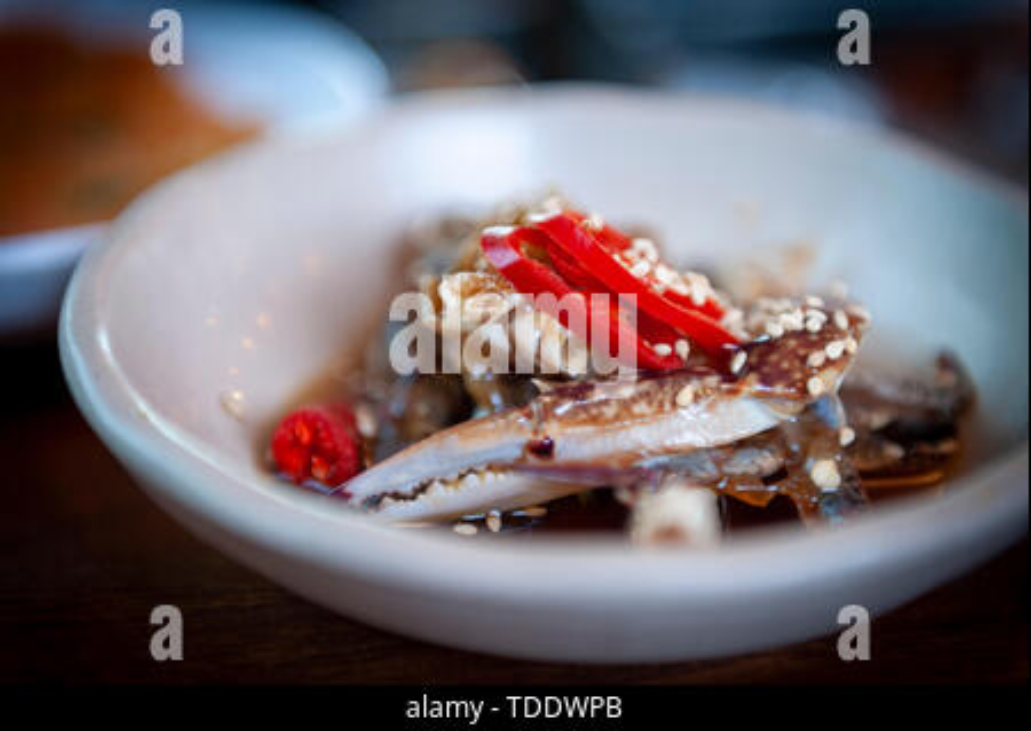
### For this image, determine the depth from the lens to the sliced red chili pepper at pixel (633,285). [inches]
7.4 inches.

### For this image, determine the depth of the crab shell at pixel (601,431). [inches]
7.0 inches.

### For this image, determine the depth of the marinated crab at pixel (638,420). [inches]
7.1 inches.

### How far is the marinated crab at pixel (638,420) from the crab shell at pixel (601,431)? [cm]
0.5 centimetres.

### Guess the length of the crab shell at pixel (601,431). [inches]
2.8 inches.

